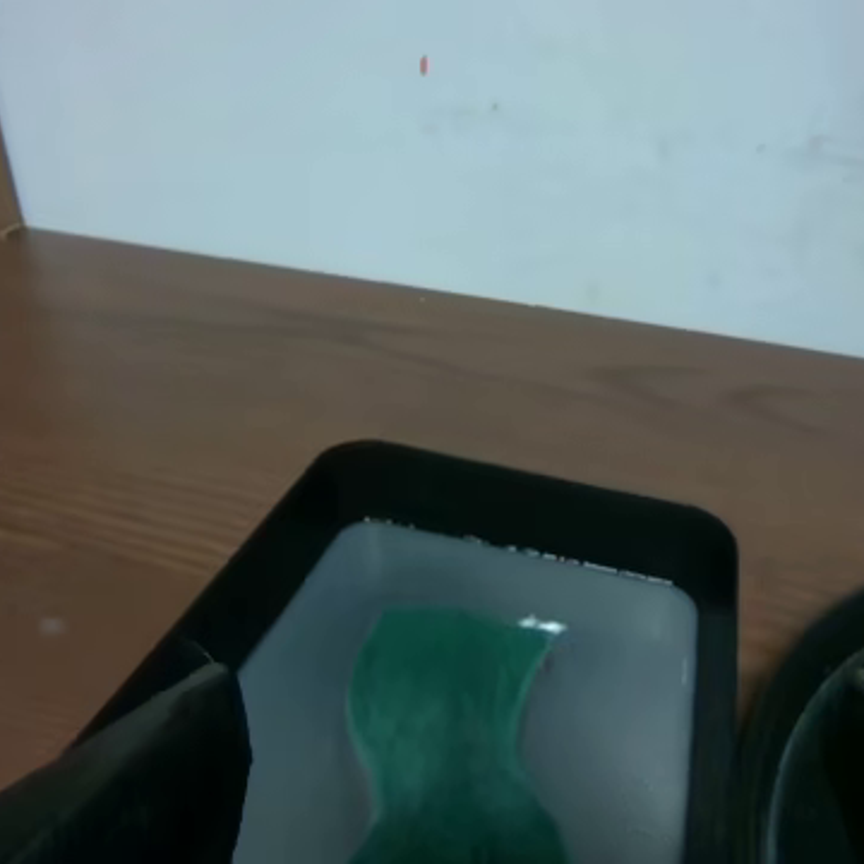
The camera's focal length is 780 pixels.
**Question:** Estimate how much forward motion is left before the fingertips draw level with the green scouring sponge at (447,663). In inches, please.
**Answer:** It's 5.4 inches.

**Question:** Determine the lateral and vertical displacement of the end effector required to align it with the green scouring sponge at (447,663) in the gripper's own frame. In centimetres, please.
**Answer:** It's 3.1 centimetres to the left and 12.0 centimetres down in the gripper's frame.

